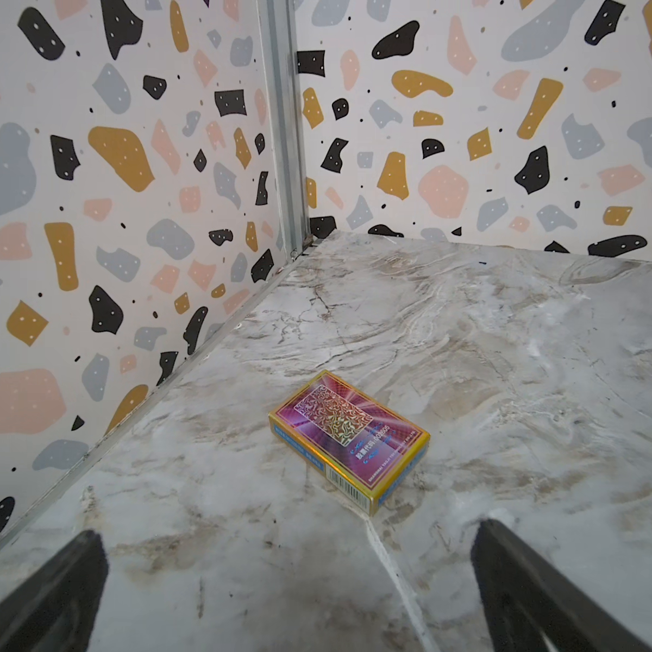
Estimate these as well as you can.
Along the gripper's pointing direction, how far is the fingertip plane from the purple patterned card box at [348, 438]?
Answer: That'd be 11.6 centimetres.
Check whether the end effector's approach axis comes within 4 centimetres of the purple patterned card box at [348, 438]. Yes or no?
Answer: no
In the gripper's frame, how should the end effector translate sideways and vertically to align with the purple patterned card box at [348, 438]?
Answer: It's 4.2 centimetres right and 6.8 centimetres down in the gripper's frame.
